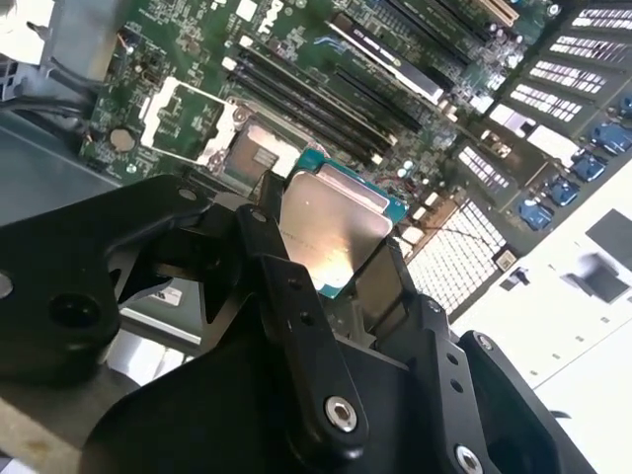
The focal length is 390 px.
viewer distance to point [575, 402]: 0.602 m.
estimated 3D distance, point [521, 162] to point [284, 201]: 0.207 m.
viewer distance to point [521, 162]: 0.270 m.
depth to point [295, 127]: 0.340 m.
